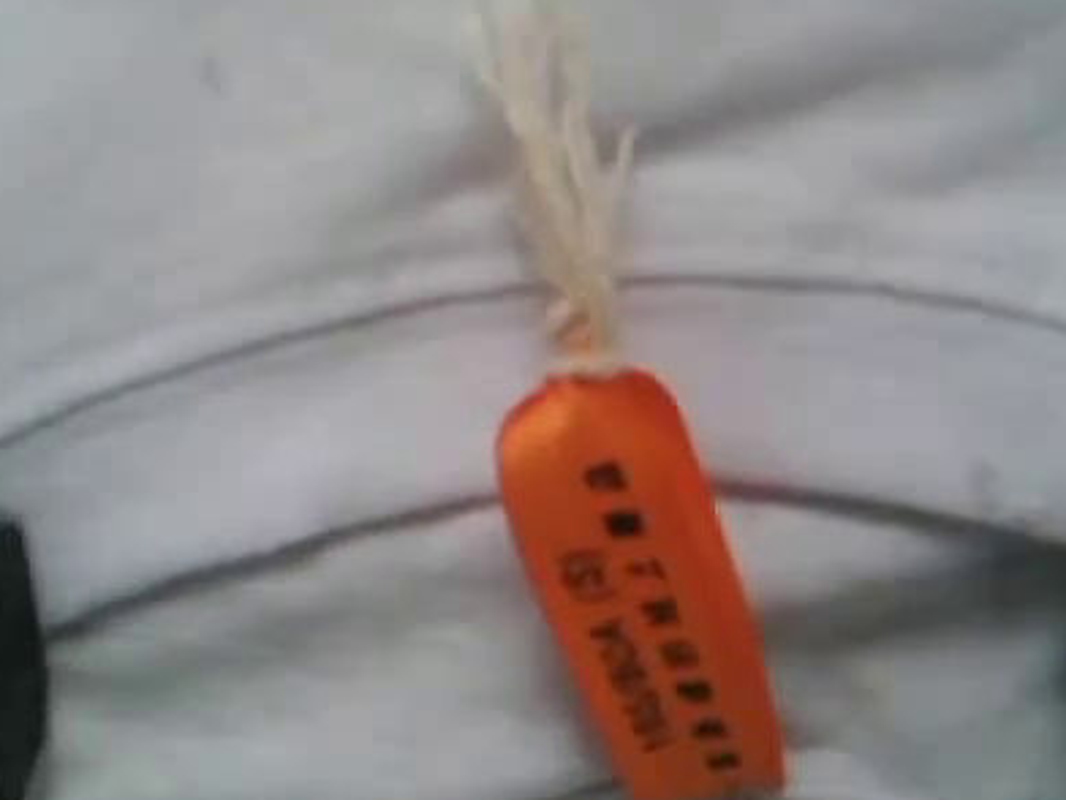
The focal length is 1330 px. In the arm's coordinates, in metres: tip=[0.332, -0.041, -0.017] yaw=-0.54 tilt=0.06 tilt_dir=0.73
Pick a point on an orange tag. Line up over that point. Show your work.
Orange tag: pixel (643, 594)
Spot straight below the gripper: (560, 615)
Gap right in the picture ≈ 0.006 m
Gap up in the picture ≈ 0.011 m
Picture right, in the arm's axes = (cos(yaw), sin(yaw)) = (cos(-0.54), sin(-0.54)) = (0.858, -0.514)
Picture up, in the arm's axes = (-sin(yaw), cos(yaw)) = (0.514, 0.858)
Move = gap right · picture right + gap up · picture up = 0.006 · (0.858, -0.514) + 0.011 · (0.514, 0.858) = (0.011, 0.006) m
Goal = tip + move = (0.332, -0.041) + (0.011, 0.006) = (0.343, -0.035) m
Length of the move = √(0.011² + 0.006²) = 0.013 m
Lined up before moving (within 0.02 m)? 0.013 < 0.02, so yes
